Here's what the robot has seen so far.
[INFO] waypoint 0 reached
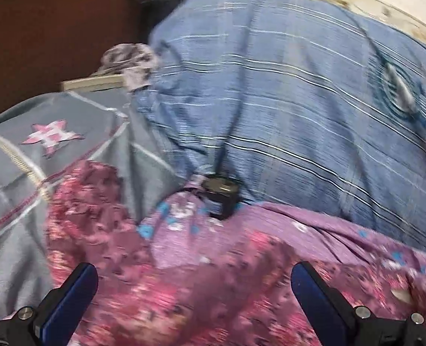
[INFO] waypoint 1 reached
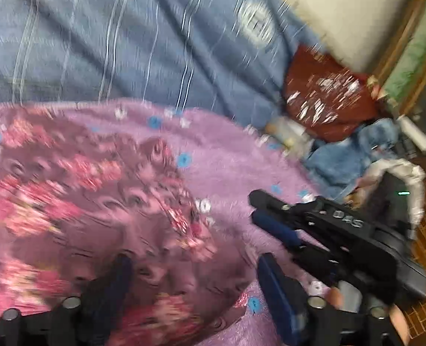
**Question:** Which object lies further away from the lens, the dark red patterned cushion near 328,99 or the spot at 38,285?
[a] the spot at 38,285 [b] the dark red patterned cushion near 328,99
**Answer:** b

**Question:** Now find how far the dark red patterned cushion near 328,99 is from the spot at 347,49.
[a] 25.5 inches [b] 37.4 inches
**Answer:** b

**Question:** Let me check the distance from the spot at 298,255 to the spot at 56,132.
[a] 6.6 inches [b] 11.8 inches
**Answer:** b

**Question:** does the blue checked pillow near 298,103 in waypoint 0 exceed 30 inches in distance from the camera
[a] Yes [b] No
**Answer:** b

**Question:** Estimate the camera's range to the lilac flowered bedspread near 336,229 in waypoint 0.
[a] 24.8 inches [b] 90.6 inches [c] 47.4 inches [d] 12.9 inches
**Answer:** d

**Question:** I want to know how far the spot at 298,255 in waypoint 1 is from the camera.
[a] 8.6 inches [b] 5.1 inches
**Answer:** a

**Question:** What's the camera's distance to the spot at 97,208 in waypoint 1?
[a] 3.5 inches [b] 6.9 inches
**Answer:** b

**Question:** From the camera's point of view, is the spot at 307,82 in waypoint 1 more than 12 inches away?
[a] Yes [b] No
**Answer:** a

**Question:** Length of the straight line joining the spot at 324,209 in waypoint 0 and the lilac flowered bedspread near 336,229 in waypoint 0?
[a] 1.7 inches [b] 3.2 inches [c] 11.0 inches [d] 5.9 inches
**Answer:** a

